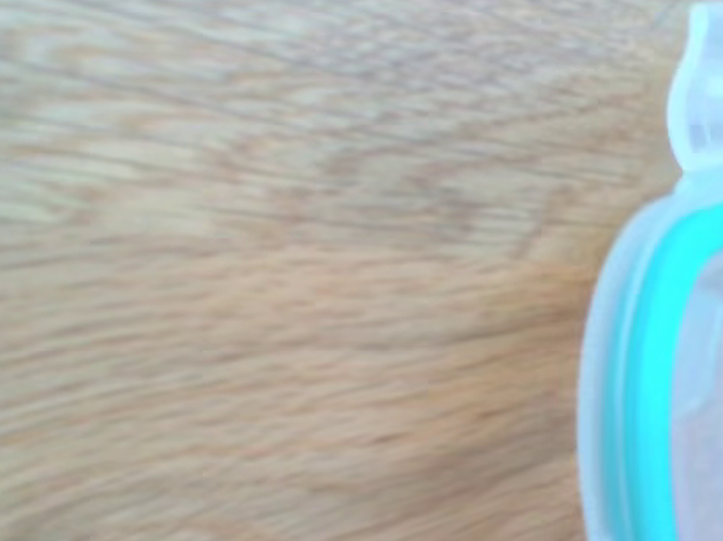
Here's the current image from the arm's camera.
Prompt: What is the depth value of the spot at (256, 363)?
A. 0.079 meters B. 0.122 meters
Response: B.

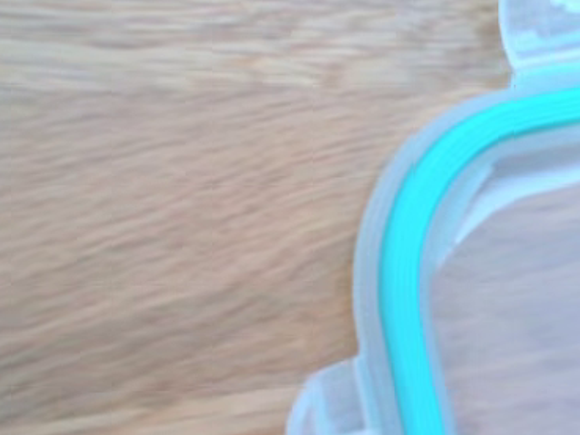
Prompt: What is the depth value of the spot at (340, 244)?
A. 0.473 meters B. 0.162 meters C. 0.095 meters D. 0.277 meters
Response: B.

